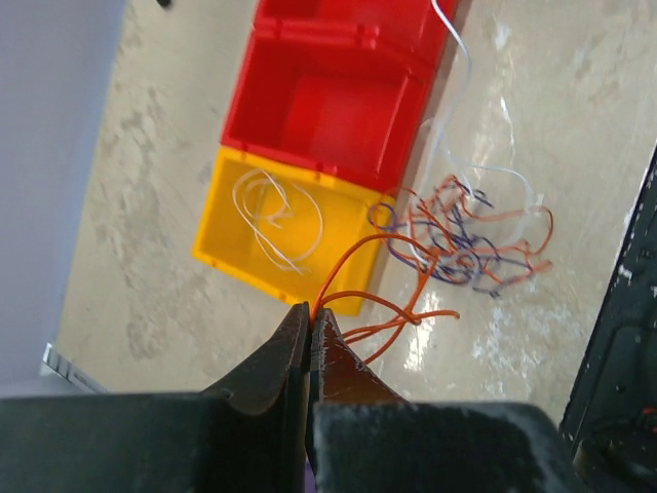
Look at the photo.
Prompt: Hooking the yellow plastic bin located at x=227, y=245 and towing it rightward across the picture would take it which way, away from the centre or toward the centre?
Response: toward the centre

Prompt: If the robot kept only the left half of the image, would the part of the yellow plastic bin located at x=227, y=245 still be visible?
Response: yes

